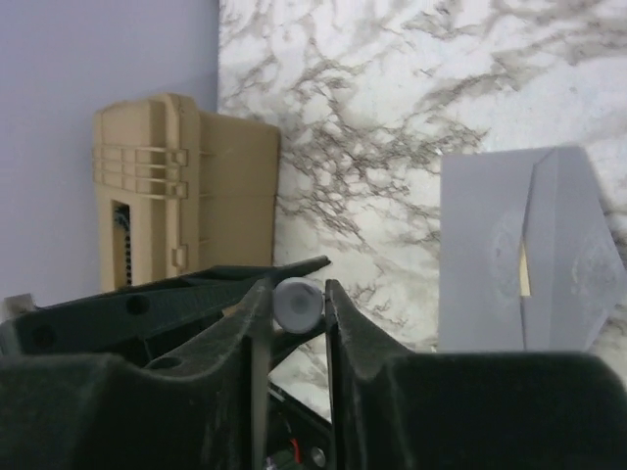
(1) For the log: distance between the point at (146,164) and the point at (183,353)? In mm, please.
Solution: 423 millimetres
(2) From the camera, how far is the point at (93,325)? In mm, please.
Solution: It's 146 millimetres away.
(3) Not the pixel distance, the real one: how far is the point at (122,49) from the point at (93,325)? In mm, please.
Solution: 656 millimetres
